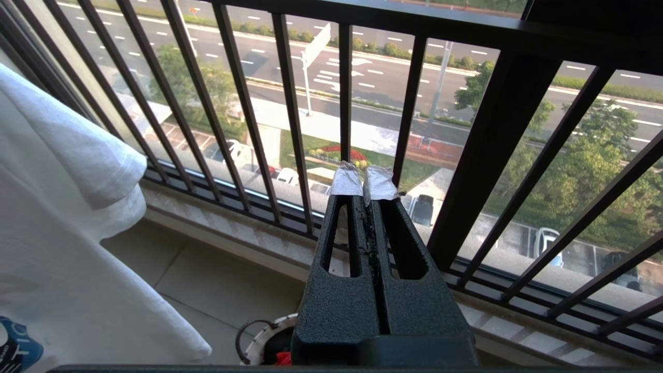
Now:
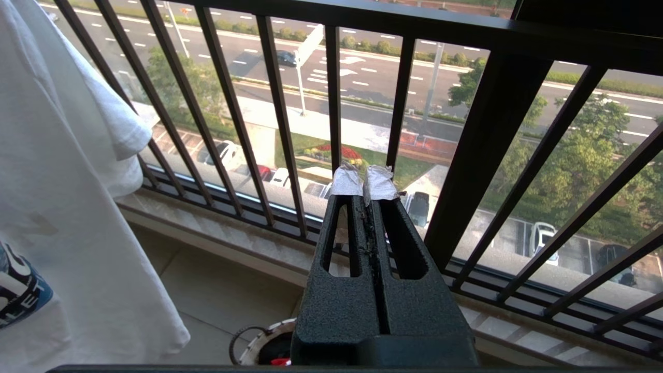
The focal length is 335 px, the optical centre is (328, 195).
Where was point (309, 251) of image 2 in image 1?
[313, 248]
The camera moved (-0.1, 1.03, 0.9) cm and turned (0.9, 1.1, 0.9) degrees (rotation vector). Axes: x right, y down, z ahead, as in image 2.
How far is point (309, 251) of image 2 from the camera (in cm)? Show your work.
Match in image 1: (313, 248)
Lens distortion: small
Without the rotation = (313, 248) rotated by (-0.9, -1.1, -0.9) degrees = (307, 254)
Disparity in y = 254 - 251 = 3 px, too small to triangulate
Depth: about 108.0 cm
